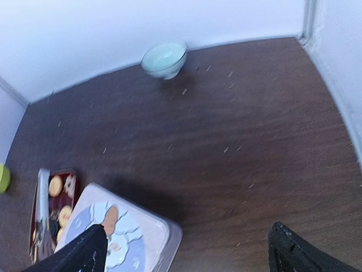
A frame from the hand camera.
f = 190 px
Figure out the distance from the fingertips to the tin seen at 125,238.
Answer: ~18.6 cm
